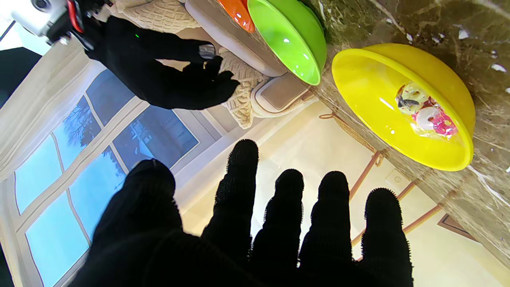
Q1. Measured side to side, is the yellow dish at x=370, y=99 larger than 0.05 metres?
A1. yes

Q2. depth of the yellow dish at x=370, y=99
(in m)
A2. 0.248

